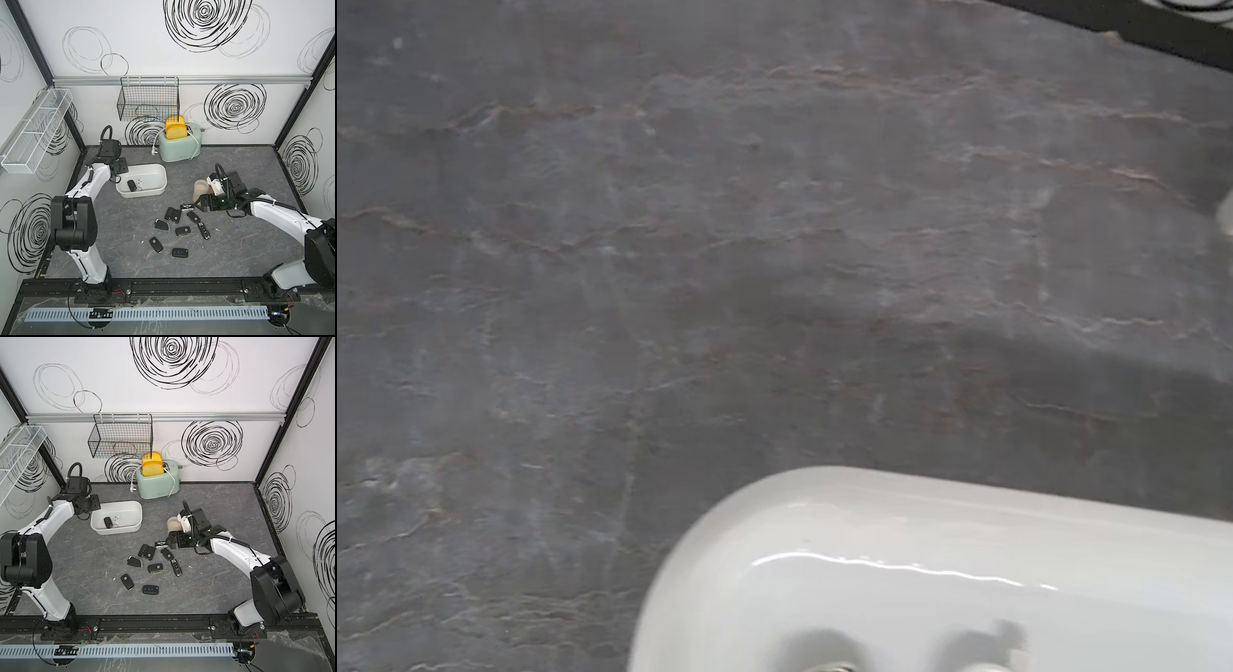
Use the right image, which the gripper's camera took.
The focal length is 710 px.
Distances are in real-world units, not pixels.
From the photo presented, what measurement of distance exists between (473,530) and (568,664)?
0.170ft

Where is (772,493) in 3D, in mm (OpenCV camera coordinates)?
(-4, 39, 177)

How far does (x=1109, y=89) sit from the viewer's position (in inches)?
12.38

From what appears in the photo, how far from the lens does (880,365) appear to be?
0.853 ft

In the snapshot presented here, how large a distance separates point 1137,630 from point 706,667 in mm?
147

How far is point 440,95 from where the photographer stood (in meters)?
0.271

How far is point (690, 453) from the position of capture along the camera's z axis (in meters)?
0.240

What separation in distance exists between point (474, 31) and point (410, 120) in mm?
42

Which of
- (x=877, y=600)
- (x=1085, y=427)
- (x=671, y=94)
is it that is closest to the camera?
(x=877, y=600)

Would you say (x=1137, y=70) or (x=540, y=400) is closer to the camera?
(x=540, y=400)

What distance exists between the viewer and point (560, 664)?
0.212 metres

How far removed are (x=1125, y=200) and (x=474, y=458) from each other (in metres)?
0.261

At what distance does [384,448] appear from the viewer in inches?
8.90

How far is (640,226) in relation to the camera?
265mm

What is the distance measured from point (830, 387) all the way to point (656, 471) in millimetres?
68

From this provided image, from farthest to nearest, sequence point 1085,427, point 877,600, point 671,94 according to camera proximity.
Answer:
point 671,94 → point 1085,427 → point 877,600

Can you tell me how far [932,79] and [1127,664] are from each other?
216 millimetres

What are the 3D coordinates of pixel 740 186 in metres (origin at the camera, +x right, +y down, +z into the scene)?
(-0.018, -0.051, 0.276)

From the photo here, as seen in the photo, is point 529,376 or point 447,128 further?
point 447,128

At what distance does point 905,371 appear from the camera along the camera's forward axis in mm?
261

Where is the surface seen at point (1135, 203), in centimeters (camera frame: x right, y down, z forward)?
(13.5, -4.5, 29.7)

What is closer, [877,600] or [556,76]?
[877,600]

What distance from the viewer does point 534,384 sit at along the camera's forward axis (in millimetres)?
240
